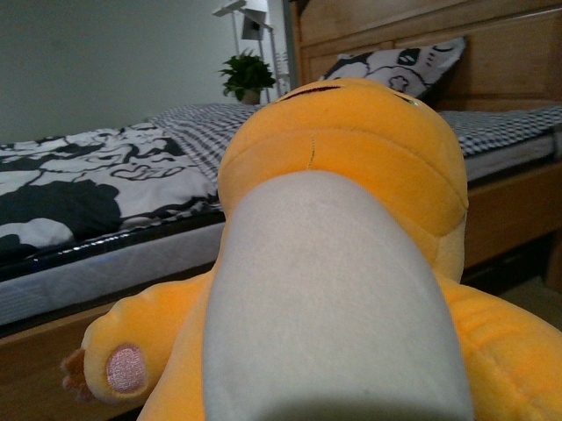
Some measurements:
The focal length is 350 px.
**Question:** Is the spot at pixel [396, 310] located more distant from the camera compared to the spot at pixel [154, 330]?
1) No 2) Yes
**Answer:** 1

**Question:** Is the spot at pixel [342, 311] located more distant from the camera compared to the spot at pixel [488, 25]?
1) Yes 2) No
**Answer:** 2

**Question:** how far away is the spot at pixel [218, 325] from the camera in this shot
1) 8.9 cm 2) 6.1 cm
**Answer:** 1

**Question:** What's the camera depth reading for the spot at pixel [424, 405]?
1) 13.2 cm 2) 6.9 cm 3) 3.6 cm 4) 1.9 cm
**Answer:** 2

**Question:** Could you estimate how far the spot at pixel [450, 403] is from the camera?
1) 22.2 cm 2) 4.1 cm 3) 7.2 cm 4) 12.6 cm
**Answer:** 3

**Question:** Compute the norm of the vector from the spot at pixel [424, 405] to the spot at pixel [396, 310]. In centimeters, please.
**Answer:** 2.0 cm

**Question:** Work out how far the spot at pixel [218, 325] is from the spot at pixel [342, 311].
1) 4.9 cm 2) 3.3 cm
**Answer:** 2

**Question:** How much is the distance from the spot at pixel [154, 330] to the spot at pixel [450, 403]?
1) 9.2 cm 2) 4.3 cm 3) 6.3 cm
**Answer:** 1

